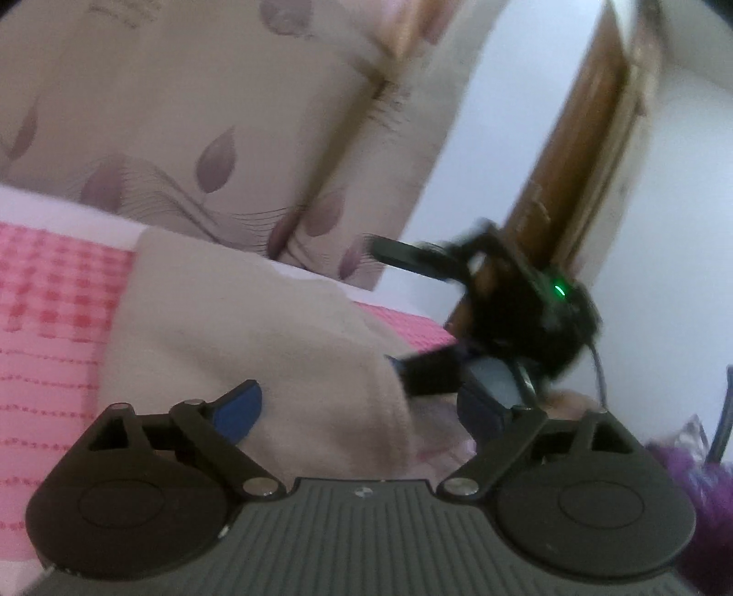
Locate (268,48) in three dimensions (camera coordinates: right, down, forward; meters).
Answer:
(-0.115, -0.338, 0.328)

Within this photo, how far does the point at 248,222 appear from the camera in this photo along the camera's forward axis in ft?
1.524

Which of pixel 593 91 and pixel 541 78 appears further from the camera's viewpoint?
pixel 593 91

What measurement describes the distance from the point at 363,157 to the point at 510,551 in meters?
0.487

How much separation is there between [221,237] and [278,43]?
281 millimetres

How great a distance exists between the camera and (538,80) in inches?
26.76

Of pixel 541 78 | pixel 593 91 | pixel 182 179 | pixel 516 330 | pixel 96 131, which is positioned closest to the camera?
pixel 516 330

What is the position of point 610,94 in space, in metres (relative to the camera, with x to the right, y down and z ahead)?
(1.127, -0.994, 0.990)

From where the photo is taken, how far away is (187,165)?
0.366 meters

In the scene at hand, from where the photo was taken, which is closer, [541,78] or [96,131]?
[96,131]

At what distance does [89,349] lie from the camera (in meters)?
0.172

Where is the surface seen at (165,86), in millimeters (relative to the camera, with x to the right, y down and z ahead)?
(-226, -266, 287)

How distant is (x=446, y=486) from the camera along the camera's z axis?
0.063m

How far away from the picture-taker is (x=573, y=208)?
3.959 feet

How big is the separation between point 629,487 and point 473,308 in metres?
0.172

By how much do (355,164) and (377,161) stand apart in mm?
56

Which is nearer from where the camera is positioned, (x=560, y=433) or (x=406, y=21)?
(x=560, y=433)

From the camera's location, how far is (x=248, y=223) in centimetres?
46.7

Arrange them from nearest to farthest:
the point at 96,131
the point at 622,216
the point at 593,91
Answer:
the point at 96,131 → the point at 593,91 → the point at 622,216

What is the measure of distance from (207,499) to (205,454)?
0.018 meters

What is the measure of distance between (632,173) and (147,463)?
6.073 ft

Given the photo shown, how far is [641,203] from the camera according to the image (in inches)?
47.73

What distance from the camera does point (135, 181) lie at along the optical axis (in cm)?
33.2
